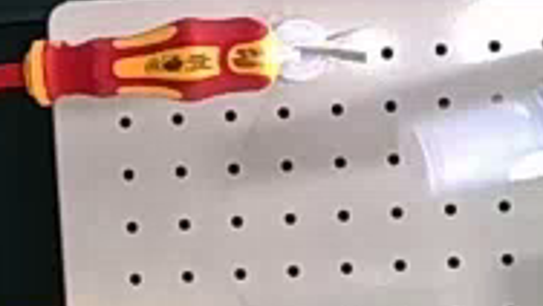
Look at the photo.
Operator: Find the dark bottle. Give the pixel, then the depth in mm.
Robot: This photo doesn't show any dark bottle.
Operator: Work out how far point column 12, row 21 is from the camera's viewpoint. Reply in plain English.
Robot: 340 millimeters or so.
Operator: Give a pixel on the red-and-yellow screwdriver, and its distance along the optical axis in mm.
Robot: column 151, row 62, 235 millimeters
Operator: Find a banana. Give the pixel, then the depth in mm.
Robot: I can't see the banana here.
